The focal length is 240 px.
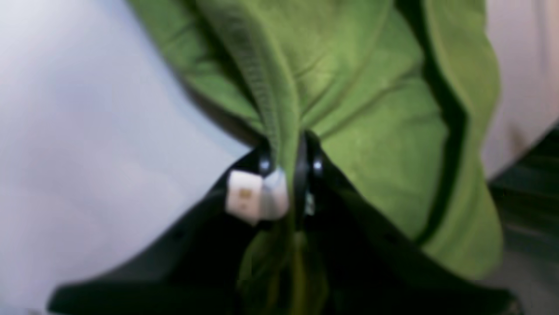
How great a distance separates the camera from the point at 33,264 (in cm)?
7.6

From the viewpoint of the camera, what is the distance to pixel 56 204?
3.01 inches

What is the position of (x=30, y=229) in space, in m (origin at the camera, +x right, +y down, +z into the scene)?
(-0.081, 0.022, 0.074)

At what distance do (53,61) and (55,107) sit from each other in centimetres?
1.4

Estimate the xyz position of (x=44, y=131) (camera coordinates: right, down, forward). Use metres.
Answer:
(-0.074, -0.009, 0.072)

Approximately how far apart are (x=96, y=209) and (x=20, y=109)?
1.45 inches

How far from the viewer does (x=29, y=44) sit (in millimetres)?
67

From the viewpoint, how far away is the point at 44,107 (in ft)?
0.23

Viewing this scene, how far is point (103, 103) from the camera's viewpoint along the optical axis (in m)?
0.08

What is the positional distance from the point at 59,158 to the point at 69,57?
0.03 m

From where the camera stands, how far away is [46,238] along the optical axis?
0.251 feet

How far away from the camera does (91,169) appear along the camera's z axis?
0.258ft

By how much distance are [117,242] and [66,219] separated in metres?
0.02

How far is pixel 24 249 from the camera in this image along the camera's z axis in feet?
0.24

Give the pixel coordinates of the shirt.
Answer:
(358,110)

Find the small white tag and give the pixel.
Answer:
(255, 198)
